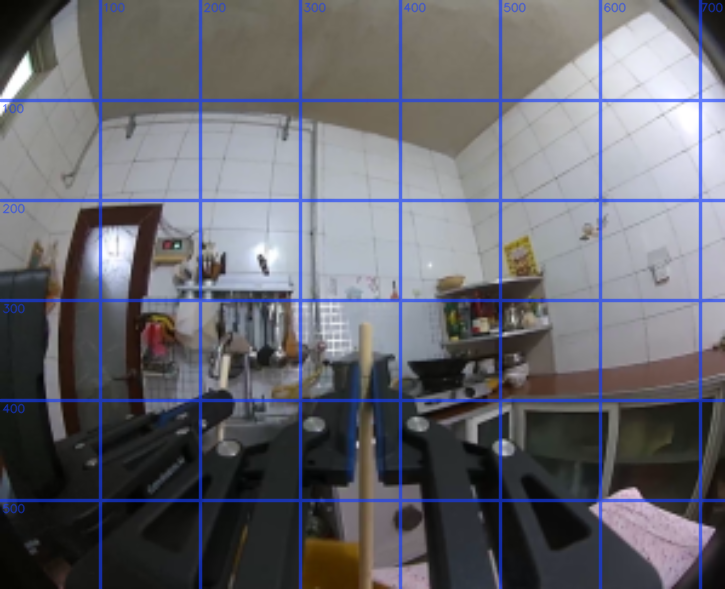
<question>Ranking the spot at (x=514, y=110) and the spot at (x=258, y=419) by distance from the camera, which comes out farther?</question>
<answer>spot at (x=514, y=110)</answer>
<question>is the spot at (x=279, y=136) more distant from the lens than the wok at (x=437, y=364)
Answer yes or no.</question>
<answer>Yes.</answer>
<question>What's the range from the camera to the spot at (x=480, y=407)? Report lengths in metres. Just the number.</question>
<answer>1.07</answer>
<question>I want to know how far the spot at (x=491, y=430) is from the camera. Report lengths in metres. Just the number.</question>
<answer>1.07</answer>
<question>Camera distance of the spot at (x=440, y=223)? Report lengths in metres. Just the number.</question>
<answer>2.04</answer>
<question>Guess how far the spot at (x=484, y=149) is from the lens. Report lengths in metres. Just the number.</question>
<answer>1.99</answer>
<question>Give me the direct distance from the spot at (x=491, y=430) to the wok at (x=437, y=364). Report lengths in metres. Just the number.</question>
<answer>0.42</answer>
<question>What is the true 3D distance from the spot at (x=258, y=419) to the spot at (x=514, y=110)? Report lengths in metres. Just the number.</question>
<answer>2.70</answer>
